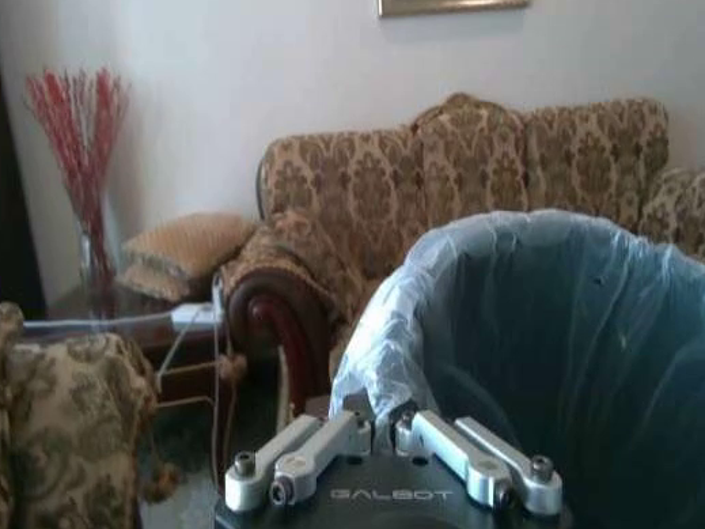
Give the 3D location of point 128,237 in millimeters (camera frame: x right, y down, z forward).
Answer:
(-1139, -105, 2244)

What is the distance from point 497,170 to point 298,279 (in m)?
1.158

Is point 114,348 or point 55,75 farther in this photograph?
point 55,75

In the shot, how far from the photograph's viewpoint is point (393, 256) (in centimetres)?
205.6

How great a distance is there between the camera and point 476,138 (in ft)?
7.021

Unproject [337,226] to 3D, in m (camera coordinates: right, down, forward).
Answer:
(-0.067, -0.133, 2.038)

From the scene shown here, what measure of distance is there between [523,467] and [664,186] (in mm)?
2501

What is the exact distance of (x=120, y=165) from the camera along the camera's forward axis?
7.272 ft

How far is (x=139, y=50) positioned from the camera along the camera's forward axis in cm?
215.2

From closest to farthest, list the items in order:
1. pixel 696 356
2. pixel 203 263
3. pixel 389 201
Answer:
pixel 696 356 → pixel 203 263 → pixel 389 201

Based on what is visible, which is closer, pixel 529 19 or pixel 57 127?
pixel 57 127

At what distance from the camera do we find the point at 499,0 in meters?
2.329

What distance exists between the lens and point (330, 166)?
2.047 m

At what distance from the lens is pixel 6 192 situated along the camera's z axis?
6.702 feet

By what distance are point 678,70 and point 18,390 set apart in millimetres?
3197

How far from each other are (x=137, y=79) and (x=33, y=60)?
0.476m

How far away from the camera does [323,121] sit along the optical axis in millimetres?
2303

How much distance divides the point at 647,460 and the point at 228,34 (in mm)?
2289

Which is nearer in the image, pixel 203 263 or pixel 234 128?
pixel 203 263

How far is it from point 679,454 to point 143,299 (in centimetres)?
195.5

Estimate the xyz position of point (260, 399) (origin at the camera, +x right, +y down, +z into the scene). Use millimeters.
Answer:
(-344, 375, 1652)

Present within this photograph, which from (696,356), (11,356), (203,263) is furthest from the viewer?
(203,263)

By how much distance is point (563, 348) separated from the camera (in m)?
0.283
